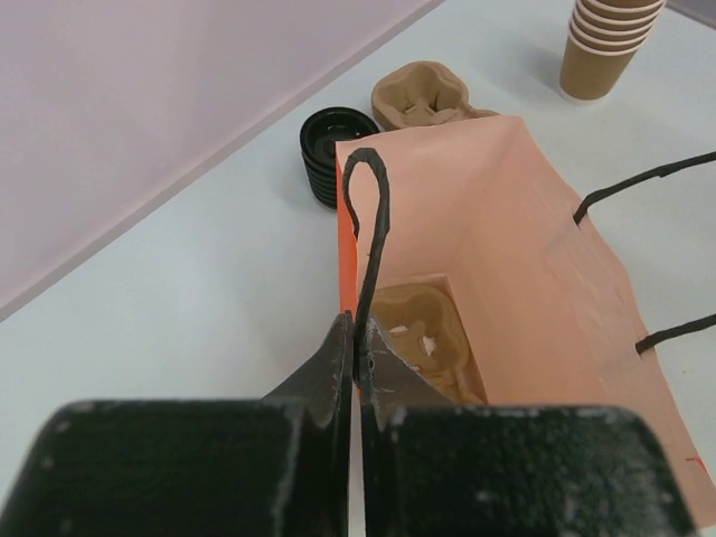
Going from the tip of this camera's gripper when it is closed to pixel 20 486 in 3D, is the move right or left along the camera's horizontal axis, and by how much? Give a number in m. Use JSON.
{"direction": "left", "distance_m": 0.022}

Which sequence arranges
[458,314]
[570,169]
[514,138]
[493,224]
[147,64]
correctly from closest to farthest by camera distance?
[514,138], [493,224], [458,314], [147,64], [570,169]

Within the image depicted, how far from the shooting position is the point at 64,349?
510 millimetres

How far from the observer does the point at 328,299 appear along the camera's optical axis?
1.634 feet

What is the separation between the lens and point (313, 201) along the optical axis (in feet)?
1.818

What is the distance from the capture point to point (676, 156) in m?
0.522

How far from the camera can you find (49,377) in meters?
0.498

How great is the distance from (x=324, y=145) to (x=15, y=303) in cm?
44.2

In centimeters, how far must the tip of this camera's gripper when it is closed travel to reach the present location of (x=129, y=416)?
11.6

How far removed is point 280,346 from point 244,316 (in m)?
0.058

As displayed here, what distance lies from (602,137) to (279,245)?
1.400ft

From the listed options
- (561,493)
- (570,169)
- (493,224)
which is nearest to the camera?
(561,493)

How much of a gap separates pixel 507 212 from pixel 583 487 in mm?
277

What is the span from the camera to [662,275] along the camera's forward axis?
1.525 feet

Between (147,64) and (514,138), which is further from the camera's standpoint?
(147,64)

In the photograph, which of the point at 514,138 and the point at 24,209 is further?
the point at 24,209

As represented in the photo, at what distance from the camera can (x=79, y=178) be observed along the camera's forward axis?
1.688ft

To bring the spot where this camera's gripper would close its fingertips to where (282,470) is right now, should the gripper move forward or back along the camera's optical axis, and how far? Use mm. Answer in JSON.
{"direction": "back", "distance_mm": 116}

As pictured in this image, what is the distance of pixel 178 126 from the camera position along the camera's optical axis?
1.828 feet

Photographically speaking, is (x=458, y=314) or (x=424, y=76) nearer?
(x=458, y=314)

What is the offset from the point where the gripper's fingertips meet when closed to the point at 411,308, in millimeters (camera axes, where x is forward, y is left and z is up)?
(281, -50, -18)

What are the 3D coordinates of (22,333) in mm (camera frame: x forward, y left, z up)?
(526, 412, -75)

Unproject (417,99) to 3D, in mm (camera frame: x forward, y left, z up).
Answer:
(568, -73, 226)

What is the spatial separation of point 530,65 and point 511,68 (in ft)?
0.087

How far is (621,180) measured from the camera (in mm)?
517

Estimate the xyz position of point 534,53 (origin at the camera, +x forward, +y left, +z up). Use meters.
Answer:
(0.617, -0.246, 0.312)

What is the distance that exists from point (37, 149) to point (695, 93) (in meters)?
0.788
